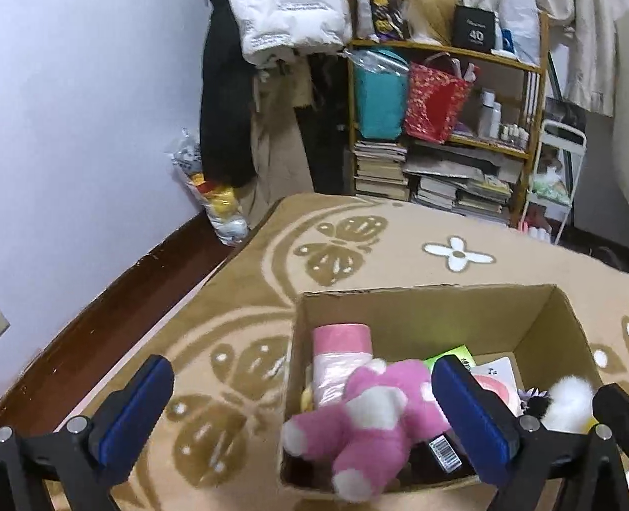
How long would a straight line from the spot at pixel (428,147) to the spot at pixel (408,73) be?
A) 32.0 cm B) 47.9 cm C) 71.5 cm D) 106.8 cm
A) 32.0 cm
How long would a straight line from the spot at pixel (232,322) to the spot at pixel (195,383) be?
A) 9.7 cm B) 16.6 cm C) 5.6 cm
A) 9.7 cm
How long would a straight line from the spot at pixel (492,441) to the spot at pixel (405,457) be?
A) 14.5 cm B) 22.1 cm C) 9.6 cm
C) 9.6 cm
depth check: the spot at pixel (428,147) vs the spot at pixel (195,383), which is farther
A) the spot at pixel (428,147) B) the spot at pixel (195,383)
A) the spot at pixel (428,147)
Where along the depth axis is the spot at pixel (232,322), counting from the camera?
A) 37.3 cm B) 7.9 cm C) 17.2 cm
A) 37.3 cm
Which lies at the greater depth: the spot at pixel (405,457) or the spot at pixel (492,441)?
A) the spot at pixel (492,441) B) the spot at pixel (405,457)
B) the spot at pixel (405,457)
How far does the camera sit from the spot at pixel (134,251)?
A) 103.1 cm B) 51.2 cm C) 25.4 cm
A) 103.1 cm
